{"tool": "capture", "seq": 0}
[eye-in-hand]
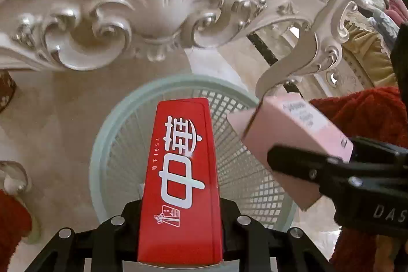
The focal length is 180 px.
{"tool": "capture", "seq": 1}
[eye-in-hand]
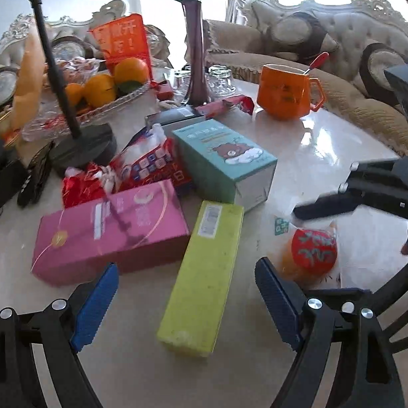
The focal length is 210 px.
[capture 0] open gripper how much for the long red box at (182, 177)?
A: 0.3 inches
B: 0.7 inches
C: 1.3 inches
C
